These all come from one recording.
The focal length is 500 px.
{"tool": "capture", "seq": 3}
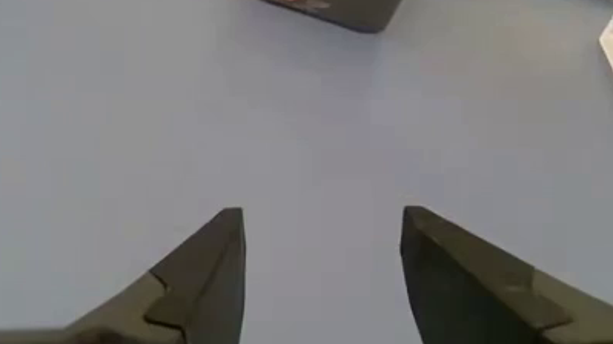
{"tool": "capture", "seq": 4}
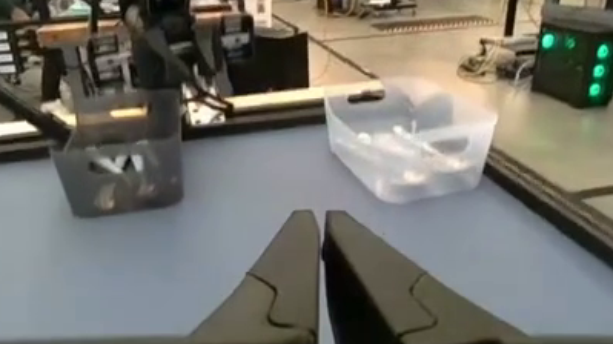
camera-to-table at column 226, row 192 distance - 57.2 centimeters.
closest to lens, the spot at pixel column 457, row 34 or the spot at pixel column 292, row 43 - The spot at pixel column 292, row 43.
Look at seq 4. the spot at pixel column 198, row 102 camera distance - 76.6 centimeters.
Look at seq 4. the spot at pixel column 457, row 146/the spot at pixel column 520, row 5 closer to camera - The spot at pixel column 457, row 146.
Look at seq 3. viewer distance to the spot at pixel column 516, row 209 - 33.4 centimeters.
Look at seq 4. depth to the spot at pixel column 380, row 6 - 501.3 centimeters.
